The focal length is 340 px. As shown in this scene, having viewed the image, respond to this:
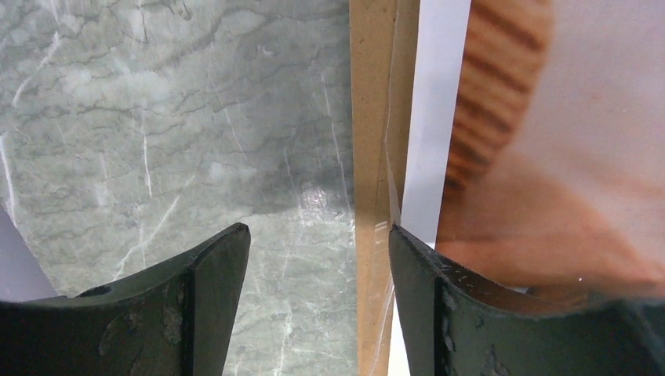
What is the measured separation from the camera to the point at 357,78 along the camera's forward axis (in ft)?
0.413

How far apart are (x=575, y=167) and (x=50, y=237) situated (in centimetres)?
26.1

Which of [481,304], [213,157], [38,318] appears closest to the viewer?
[38,318]

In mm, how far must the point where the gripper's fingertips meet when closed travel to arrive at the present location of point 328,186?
20

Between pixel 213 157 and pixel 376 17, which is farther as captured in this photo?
pixel 213 157

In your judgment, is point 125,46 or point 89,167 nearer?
point 125,46

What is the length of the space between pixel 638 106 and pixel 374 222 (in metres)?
0.103

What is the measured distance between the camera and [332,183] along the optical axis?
0.489ft

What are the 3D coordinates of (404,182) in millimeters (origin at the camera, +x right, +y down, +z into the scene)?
(30, -3, 140)

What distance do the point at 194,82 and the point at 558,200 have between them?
15.4 cm

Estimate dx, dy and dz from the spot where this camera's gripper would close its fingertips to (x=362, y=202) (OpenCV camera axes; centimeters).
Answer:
(2.0, -1.2, 0.1)

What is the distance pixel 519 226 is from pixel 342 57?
3.93 inches

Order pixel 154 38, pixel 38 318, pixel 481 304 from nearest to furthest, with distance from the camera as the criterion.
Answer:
pixel 38 318, pixel 481 304, pixel 154 38

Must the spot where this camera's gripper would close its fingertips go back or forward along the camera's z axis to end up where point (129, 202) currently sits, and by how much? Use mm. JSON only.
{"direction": "forward", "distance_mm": 21}

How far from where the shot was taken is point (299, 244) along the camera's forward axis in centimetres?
16.7

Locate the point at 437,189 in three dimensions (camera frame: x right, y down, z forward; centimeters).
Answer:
(4.4, 0.0, 13.9)

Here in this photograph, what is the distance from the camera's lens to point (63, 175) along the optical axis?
0.551 ft

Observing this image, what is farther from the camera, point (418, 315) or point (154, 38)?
point (154, 38)

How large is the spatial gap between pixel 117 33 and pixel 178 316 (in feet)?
0.383

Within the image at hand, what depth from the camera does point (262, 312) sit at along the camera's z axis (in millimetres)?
191

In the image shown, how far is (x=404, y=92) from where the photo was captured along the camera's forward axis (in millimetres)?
124

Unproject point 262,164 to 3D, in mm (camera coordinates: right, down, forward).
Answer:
(-31, -11, 150)

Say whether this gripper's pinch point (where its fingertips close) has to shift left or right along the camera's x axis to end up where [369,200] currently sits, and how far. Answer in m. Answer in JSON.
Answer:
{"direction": "right", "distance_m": 0.023}

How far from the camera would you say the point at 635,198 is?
0.422ft

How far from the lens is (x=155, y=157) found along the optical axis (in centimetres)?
15.6

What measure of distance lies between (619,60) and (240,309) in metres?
0.201

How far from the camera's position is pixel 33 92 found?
0.491 ft
